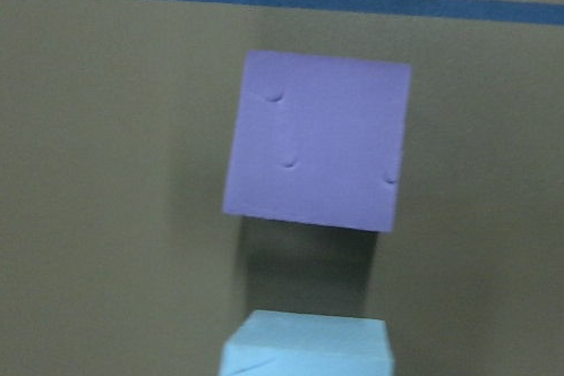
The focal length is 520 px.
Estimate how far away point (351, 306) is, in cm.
24.1
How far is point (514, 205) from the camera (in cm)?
24.1
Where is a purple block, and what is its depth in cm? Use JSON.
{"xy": [318, 131], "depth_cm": 18.7}
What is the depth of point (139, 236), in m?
0.250
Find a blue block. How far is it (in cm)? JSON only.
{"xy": [291, 366], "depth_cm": 18.6}
